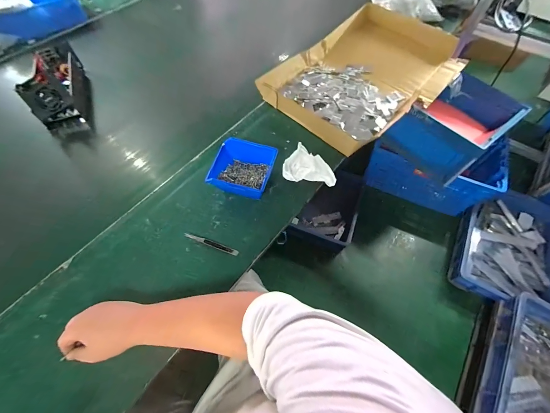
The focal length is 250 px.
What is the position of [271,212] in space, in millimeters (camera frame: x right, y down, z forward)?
(-8, 13, 560)

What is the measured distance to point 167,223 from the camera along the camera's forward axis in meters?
0.541

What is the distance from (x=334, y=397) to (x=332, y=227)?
1.209 meters

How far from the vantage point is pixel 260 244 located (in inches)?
20.68

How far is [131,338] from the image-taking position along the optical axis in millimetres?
404

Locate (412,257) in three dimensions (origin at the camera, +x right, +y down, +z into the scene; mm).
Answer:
(691, 258, 1270)

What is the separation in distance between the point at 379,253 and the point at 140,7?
5.033ft

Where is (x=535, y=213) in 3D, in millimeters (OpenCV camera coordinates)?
(1422, 36, 1378)

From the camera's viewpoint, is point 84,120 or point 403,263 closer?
point 84,120

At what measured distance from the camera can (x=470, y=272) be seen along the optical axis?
3.840 feet

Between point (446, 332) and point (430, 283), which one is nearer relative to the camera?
point (446, 332)

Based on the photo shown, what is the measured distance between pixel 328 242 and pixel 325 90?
830 millimetres

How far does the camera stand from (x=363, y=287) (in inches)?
49.96

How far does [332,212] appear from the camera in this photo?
138.5cm

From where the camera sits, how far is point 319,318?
302 millimetres

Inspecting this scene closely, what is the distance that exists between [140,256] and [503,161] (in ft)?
4.837

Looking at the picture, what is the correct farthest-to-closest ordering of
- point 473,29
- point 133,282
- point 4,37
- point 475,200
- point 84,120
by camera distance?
point 475,200 → point 473,29 → point 4,37 → point 84,120 → point 133,282

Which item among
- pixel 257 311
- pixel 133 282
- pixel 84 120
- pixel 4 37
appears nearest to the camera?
pixel 257 311

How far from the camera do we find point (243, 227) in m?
0.541

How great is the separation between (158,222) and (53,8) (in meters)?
1.010

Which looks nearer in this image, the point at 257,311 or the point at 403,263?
the point at 257,311

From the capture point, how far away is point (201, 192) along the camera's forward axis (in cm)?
57.7

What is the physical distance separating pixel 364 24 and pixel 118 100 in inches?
31.46
